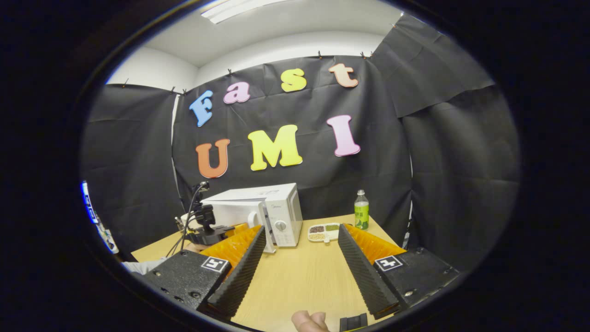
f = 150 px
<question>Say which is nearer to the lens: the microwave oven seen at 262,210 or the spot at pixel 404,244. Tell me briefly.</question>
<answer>Closer: the microwave oven seen at 262,210</answer>
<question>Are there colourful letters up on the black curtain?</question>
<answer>Yes, there are.</answer>
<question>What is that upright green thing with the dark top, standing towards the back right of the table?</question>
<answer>It is a bottle with a green label or contents.</answer>
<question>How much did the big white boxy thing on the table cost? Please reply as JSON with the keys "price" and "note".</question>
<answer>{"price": null, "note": "The photo can't show what it cost."}</answer>
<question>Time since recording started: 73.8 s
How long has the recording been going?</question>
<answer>The recording has been going for 73.8 seconds.</answer>
